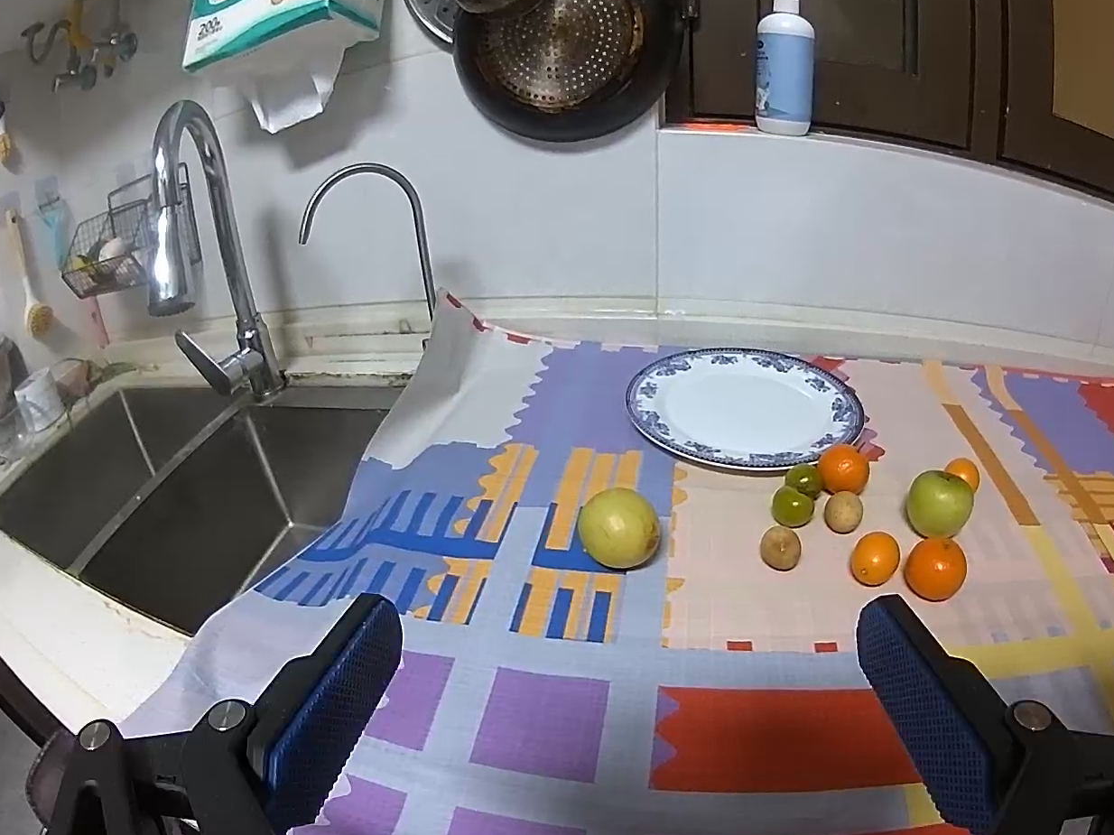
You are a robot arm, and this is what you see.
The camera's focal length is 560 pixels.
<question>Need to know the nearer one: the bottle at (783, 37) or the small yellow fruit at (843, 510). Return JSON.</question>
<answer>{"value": "small yellow fruit"}</answer>
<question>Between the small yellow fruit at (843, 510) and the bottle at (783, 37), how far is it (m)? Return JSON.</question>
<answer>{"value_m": 0.448}</answer>
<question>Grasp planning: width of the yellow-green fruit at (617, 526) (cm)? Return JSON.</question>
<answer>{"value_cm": 4.7}</answer>
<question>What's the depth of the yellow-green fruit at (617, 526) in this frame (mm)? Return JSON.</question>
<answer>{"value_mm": 325}</answer>
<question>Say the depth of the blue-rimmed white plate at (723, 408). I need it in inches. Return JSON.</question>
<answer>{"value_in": 19.9}</answer>
